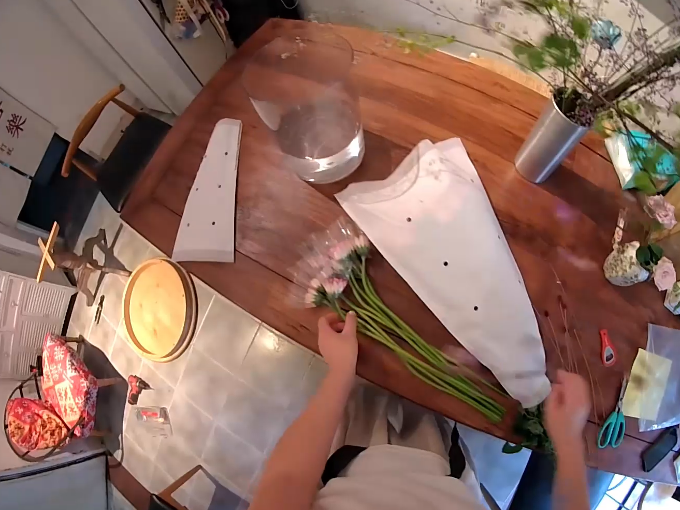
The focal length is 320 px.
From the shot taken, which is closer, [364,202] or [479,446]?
[364,202]

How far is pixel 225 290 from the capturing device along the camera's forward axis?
70.7 centimetres

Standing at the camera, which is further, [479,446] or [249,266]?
[479,446]

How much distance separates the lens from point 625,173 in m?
0.53

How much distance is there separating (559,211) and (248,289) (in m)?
0.74

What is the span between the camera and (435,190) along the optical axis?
0.56 meters

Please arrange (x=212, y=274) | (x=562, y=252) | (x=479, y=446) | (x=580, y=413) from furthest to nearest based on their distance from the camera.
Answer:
(x=479, y=446) > (x=212, y=274) > (x=562, y=252) > (x=580, y=413)

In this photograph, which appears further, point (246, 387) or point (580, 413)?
point (246, 387)

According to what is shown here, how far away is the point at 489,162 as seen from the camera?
65.7 centimetres

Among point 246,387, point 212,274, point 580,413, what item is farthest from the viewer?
point 246,387

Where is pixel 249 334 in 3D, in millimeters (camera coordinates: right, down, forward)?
(-440, 374, 1460)

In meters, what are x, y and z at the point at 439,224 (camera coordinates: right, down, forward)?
(0.179, -0.055, 0.556)

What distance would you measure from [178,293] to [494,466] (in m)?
1.75

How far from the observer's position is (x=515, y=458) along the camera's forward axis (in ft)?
3.32

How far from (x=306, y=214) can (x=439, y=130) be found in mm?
367

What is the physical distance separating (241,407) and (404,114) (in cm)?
147.4

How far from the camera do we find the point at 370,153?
0.71 m

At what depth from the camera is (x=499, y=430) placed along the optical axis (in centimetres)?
52.3

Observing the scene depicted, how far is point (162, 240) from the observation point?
2.503ft

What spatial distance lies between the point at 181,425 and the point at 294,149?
1639mm

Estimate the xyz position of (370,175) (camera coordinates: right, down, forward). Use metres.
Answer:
(0.066, -0.181, 0.705)

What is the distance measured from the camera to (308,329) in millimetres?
638

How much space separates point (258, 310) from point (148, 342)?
1.39 metres
